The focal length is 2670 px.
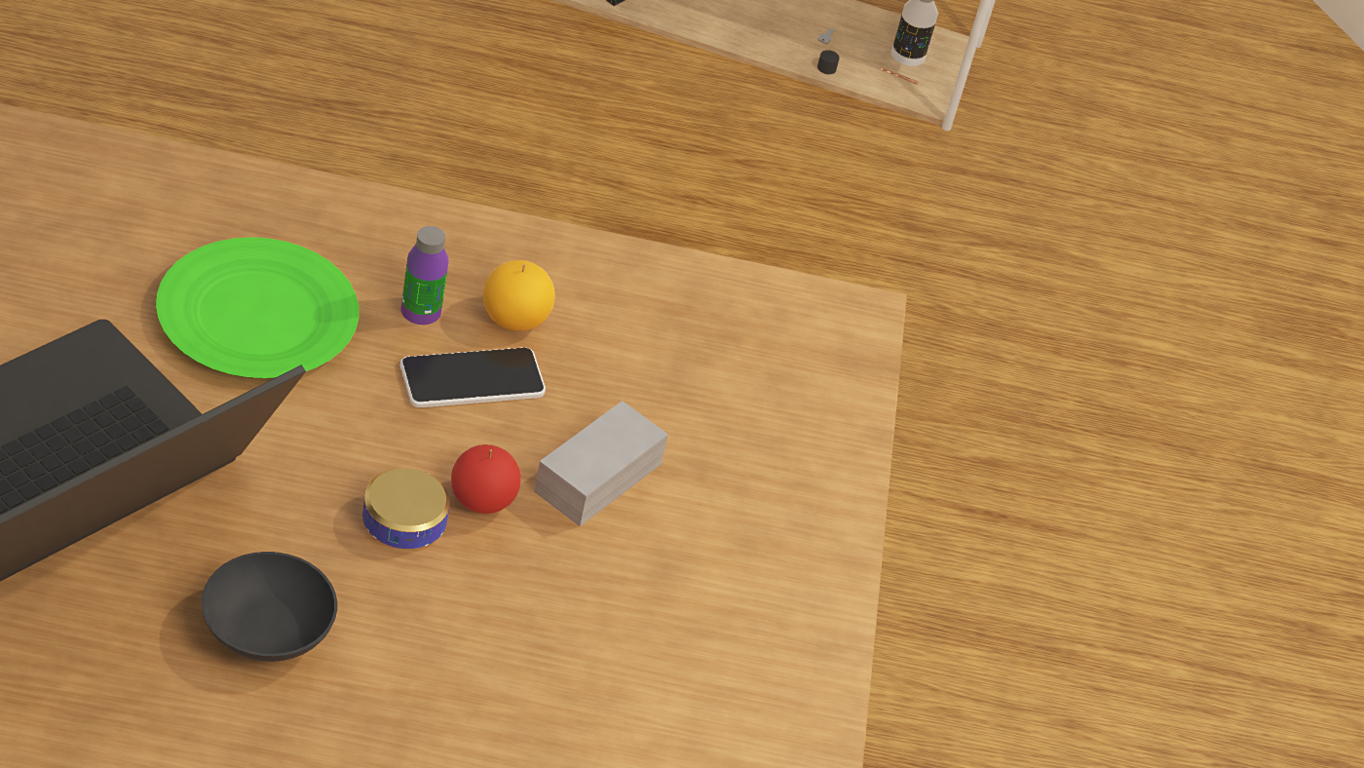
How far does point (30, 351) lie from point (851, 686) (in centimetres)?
90.7

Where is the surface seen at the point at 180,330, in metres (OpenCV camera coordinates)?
(-0.526, -0.056, 2.801)

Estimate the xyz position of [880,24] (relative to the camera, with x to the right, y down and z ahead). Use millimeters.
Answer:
(331, -599, 4454)

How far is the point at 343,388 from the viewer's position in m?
2.800

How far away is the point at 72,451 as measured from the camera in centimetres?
265.9

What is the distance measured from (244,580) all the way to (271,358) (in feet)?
1.019

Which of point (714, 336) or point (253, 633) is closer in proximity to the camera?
point (253, 633)

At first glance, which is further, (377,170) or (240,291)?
(377,170)

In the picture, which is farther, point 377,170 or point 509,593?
point 377,170

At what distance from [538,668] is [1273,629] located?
4.714ft

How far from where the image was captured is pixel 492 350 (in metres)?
2.864

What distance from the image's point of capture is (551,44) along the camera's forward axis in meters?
4.290

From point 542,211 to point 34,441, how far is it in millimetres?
1448

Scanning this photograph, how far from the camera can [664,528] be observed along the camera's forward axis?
8.981 ft

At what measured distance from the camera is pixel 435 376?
282.2cm

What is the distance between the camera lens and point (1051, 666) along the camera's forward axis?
354.5 cm

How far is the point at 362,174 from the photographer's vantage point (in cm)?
399.5

